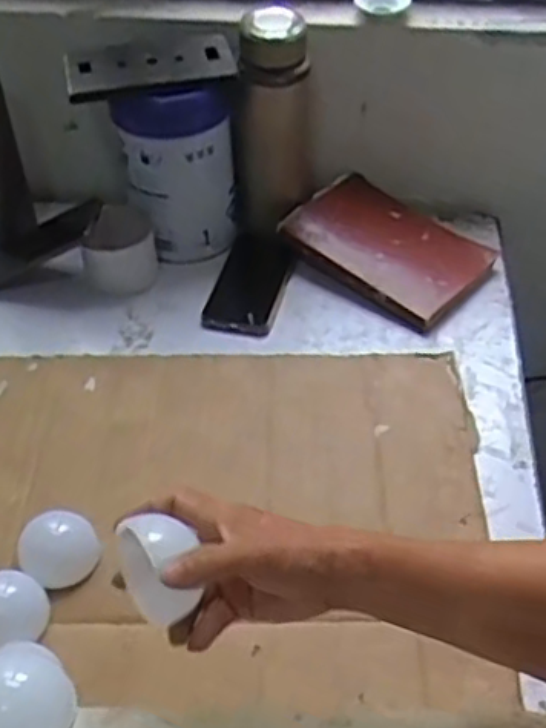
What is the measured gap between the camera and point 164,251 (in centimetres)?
100.0

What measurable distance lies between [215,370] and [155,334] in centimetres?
9.8

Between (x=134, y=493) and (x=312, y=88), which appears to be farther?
(x=312, y=88)

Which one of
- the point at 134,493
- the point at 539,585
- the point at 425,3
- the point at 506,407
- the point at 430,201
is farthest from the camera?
the point at 430,201

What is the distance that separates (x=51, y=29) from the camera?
38.17 inches

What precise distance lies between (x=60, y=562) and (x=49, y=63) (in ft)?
1.889

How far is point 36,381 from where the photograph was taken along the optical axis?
0.876 meters

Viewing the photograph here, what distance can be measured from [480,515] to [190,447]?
0.874ft

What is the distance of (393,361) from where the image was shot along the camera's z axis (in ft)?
2.925

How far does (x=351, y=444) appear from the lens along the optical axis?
2.642ft

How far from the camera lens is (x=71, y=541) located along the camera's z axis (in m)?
0.713

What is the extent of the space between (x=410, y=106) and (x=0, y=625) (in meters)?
0.707

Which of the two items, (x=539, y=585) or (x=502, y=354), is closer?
(x=539, y=585)

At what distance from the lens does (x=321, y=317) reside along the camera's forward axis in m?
0.937

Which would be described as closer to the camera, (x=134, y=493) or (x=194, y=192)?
(x=134, y=493)

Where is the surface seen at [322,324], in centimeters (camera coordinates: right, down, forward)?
(5.4, -4.1, 93.1)

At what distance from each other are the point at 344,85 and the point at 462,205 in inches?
8.53

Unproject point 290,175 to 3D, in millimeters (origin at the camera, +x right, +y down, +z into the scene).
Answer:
(20, -209, 990)

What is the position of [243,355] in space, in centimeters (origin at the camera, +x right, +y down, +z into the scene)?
(-3.1, -0.8, 90.5)

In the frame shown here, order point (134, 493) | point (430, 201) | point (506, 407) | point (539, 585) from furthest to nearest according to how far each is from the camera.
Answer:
point (430, 201)
point (506, 407)
point (134, 493)
point (539, 585)

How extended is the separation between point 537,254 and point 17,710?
0.917 meters

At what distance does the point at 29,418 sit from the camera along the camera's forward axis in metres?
0.842

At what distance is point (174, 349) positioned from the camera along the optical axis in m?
0.916
